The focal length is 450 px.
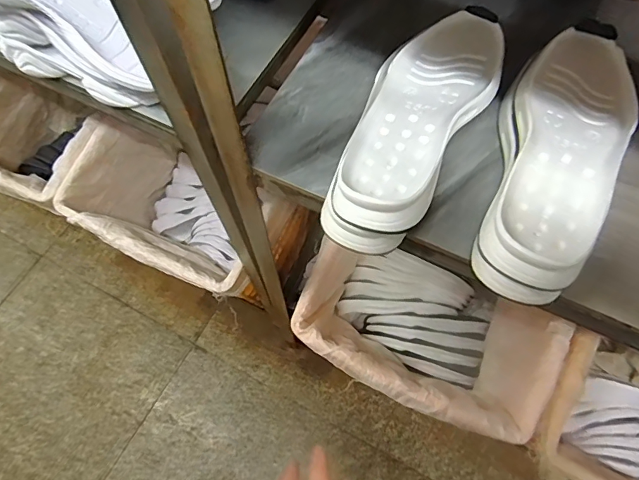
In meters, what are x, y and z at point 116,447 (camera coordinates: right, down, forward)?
(-0.563, 0.576, 1.248)

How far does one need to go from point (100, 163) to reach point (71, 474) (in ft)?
2.797

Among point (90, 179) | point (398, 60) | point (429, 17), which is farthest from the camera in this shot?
point (90, 179)

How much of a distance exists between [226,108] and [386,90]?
6.98 inches

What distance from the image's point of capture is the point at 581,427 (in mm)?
1024

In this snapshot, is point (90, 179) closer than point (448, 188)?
No

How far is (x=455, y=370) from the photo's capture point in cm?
111.5

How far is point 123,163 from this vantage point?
3.951 ft

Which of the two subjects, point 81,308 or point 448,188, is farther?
point 81,308

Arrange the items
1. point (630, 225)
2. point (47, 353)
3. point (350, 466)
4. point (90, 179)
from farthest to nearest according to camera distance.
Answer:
point (47, 353)
point (350, 466)
point (90, 179)
point (630, 225)

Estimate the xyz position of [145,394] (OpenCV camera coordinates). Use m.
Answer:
(-0.509, 0.451, 1.311)

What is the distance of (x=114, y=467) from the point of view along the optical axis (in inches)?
48.38

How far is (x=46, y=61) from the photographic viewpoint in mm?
530

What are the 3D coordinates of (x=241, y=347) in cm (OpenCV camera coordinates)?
(-23.7, 32.8, 137.2)

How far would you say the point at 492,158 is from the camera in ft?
1.627

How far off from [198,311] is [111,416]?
0.378 metres

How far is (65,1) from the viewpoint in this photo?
467 mm

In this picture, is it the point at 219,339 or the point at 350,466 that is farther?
the point at 219,339

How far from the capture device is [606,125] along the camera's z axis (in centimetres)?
45.6

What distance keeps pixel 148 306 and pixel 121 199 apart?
1.227 feet

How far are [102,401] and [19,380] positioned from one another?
0.259 metres

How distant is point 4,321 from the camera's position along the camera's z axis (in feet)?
4.585

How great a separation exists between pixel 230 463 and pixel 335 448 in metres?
0.291
